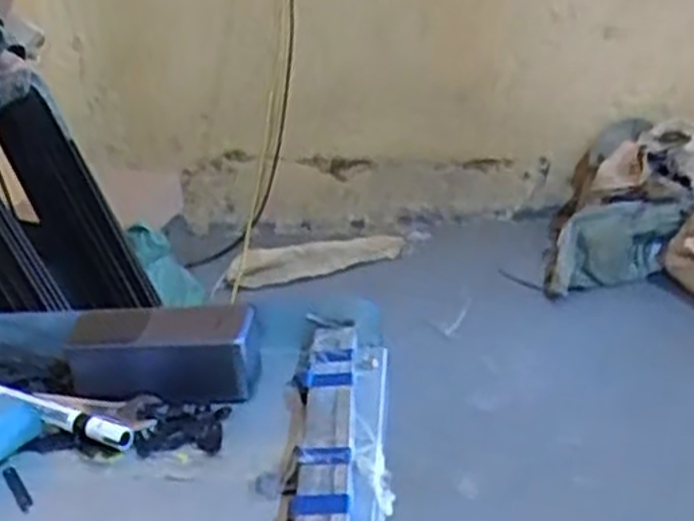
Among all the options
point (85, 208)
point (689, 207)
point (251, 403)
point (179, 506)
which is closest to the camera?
point (179, 506)

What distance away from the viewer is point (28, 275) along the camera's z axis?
158.6 cm

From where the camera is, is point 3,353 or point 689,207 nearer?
point 3,353

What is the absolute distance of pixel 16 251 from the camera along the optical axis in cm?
156.5

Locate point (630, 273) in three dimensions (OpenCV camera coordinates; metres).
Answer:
(0.679, 0.038, 2.433)

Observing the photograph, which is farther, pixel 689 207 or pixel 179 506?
pixel 689 207

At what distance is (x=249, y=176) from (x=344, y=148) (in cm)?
27.8

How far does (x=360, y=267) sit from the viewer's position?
8.655 feet

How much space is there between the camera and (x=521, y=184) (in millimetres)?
2739

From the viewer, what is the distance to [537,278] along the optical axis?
2.437 m

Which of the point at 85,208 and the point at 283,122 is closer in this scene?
the point at 85,208

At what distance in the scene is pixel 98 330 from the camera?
0.715 metres

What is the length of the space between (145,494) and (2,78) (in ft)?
4.045

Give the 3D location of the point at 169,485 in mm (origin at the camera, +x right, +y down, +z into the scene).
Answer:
(-108, 137, 564)

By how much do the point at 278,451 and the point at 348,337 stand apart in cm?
11.8

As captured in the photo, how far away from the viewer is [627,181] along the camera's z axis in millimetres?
2527

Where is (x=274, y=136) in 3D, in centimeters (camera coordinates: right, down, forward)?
(-19.8, -32.9, 259.9)

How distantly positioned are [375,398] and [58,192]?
131.8 cm

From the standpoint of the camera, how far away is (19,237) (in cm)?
153.9

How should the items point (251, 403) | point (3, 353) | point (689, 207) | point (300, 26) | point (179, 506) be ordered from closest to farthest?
point (179, 506)
point (251, 403)
point (3, 353)
point (300, 26)
point (689, 207)

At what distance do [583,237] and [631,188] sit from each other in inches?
6.63

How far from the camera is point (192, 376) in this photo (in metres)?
0.654

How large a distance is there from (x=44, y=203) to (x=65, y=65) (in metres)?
0.945
